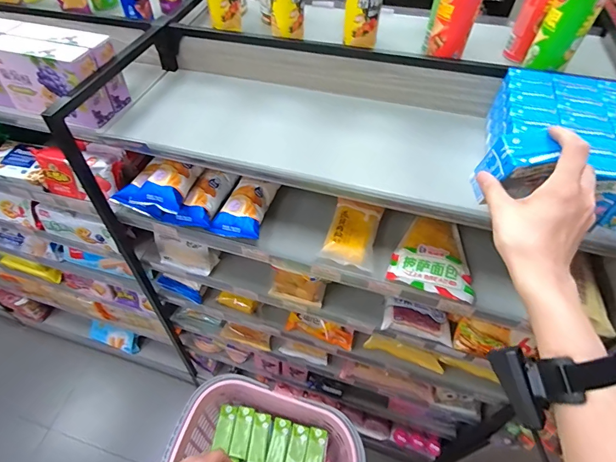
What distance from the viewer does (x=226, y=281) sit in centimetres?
89.4

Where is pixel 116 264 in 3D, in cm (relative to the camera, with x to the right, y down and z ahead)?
(-52.2, 8.9, 101.6)

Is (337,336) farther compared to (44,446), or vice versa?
(44,446)

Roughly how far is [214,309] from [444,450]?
87.1 centimetres

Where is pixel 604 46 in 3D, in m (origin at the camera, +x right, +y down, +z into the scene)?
(0.608, -0.382, 0.806)

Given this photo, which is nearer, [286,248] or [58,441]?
[286,248]

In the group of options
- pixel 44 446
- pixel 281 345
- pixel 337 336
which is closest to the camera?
pixel 337 336

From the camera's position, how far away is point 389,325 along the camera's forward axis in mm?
828

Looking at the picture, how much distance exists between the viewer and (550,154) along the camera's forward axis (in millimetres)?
409

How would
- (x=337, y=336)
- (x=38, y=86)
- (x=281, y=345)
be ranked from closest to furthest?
(x=38, y=86) → (x=337, y=336) → (x=281, y=345)

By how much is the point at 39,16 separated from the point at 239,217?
0.695 m

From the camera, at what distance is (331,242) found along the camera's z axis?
714 millimetres

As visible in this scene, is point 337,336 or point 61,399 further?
point 61,399

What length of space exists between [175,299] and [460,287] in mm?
734

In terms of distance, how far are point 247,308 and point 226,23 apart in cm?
68.9

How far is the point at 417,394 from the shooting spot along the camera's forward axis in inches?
44.18

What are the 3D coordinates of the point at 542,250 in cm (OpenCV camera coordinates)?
(22.1, 1.6, 38.8)

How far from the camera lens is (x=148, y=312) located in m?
1.203

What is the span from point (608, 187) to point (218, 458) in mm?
664

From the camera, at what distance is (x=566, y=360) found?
36.4 centimetres

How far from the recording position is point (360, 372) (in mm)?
1114

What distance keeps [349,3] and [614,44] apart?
566 millimetres

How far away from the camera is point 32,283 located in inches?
50.27
